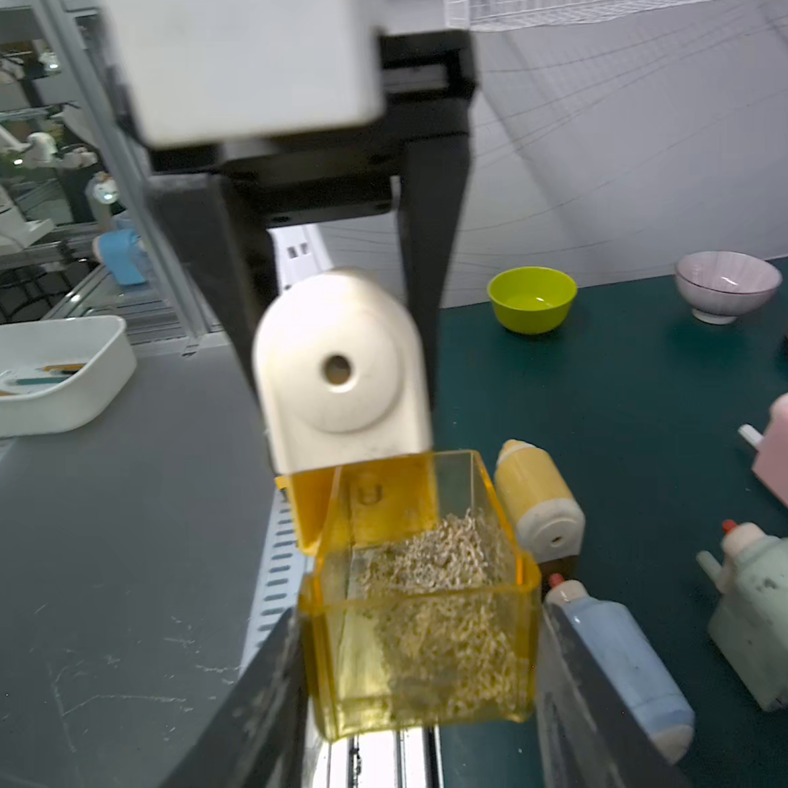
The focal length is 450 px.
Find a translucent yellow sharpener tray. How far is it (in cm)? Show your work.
Position in the image: (383, 610)
Endpoints: (298, 605), (538, 580)
Span in pixels = √((538 - 298)² + (605 - 580)²) = 241 px
Physical span ≈ 4.7 cm
Depth = focal length · physical span / span in pixels = 450 · 4.7 / 241 = 8.8 cm
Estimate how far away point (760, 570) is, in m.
0.267
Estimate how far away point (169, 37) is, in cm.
6.5
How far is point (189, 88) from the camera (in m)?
0.068
